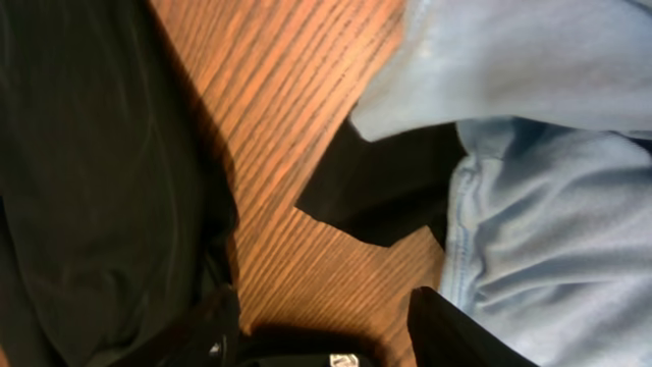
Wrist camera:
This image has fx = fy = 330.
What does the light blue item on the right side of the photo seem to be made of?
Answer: Fabric
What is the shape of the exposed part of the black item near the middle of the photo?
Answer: Angular, with pointed corners
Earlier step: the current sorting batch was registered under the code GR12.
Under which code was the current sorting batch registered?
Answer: GR12
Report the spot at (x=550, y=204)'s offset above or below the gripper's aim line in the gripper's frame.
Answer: up: 1.2 centimetres
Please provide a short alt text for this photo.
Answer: Black and light blue cloth items lie on a wood-grain surface beneath a dark gripper.
